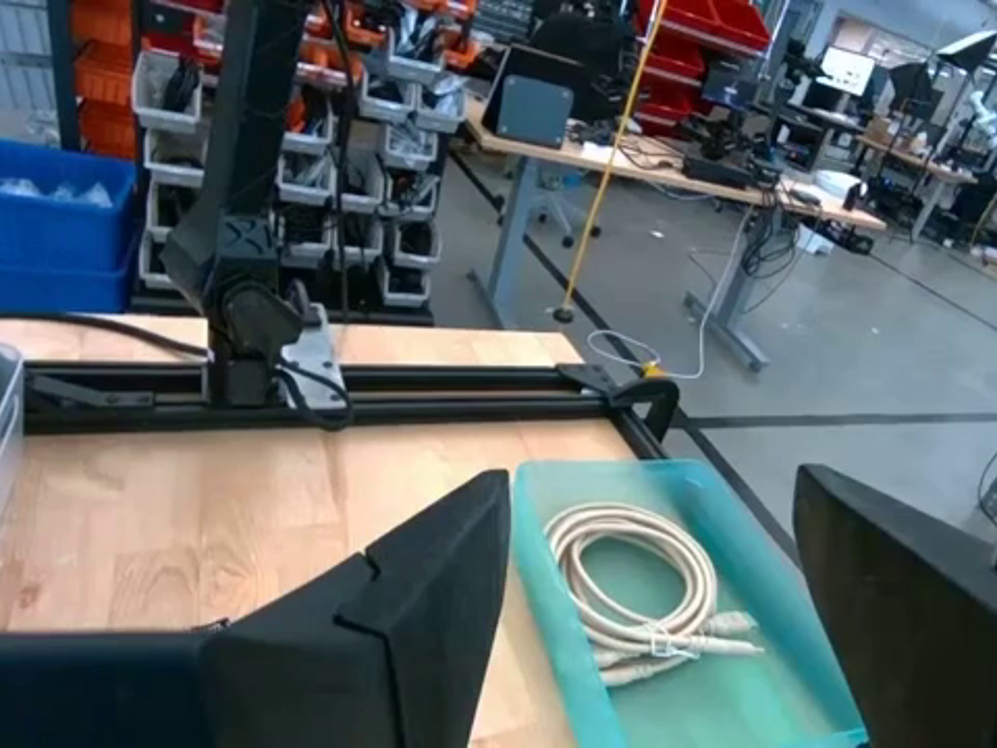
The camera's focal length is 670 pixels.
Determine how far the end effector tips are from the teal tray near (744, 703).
430 mm.
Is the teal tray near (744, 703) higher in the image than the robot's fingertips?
No.
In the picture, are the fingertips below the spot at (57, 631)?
No.
